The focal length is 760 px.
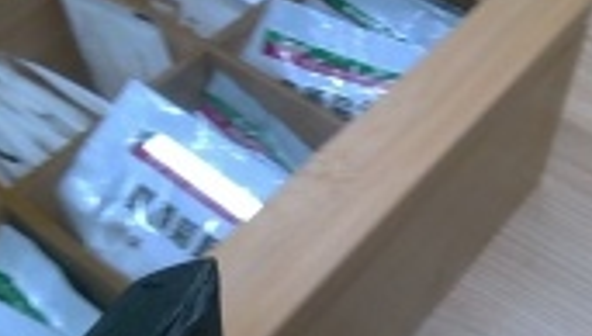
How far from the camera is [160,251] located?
0.613 feet

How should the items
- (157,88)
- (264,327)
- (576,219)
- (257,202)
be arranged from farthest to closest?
1. (576,219)
2. (157,88)
3. (257,202)
4. (264,327)

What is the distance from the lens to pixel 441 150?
17.8cm

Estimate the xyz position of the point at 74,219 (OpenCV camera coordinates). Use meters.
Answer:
(-0.055, 0.014, 0.198)

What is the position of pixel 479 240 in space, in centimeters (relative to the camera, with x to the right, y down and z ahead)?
(6.2, 2.5, 25.0)

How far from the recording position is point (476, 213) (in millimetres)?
230

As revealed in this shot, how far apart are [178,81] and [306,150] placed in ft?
0.131

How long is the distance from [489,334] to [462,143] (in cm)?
8.7

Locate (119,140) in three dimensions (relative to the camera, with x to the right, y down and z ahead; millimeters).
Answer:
(-44, -6, 202)

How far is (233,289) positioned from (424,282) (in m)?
0.084

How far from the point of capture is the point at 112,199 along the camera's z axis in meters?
0.198

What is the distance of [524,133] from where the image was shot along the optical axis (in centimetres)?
22.7

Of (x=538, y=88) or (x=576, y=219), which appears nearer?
(x=538, y=88)

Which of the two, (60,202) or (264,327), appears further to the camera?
(60,202)

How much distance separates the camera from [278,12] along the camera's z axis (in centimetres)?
22.9

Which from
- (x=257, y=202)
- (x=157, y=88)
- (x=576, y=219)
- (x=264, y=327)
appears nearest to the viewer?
(x=264, y=327)

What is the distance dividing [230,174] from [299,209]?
2.7 centimetres

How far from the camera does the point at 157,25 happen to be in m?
0.231

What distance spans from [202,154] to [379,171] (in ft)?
0.153

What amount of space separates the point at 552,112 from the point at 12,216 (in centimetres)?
16.2

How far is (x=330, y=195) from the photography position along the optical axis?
0.560 ft

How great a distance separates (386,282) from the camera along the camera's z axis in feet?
0.634

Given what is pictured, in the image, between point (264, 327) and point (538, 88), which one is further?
point (538, 88)
